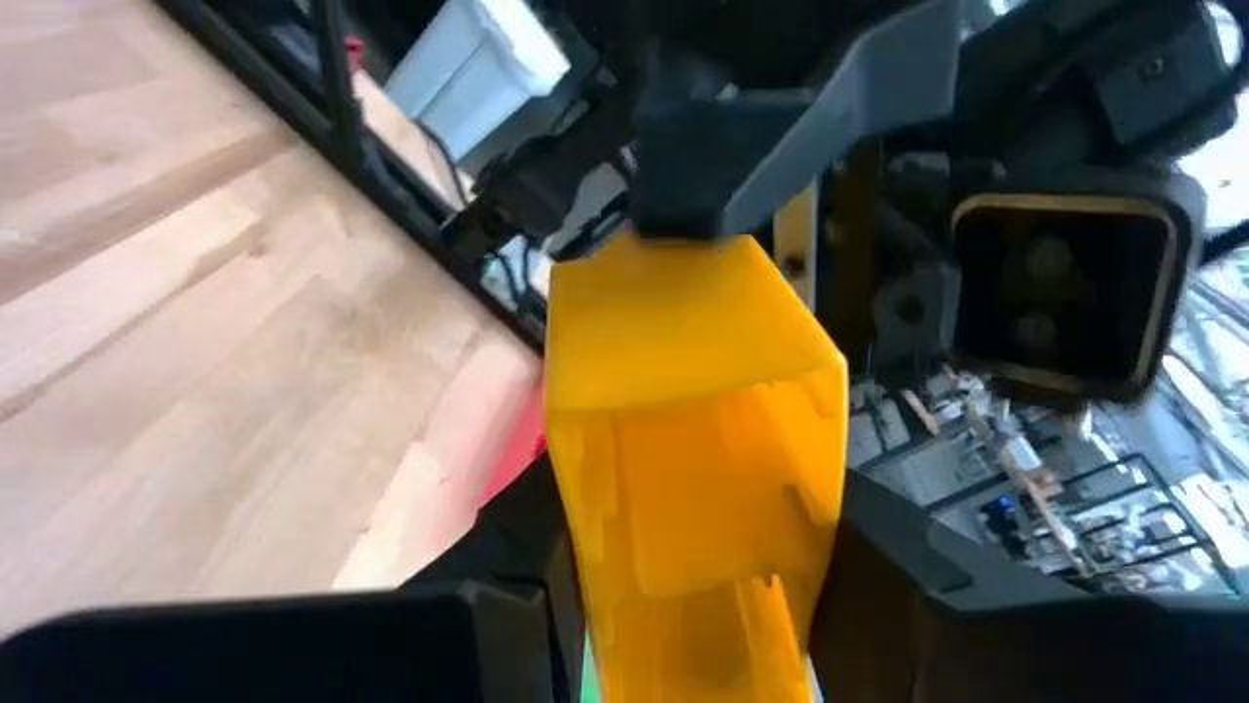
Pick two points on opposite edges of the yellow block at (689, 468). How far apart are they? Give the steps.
Real size: about 3.3 cm
Endpoints: (557, 468), (844, 468)
Size in pixels = 844 - 557 = 287 px
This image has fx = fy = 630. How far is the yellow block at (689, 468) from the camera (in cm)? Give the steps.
Depth = focal length * real size / size in pixels = 630 * 3.3 / 287 = 7.2 cm
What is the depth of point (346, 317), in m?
0.492
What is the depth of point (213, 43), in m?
0.511
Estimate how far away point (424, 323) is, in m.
0.557
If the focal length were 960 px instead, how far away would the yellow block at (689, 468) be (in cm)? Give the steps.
Depth = focal length * real size / size in pixels = 960 * 3.3 / 287 = 11.0 cm
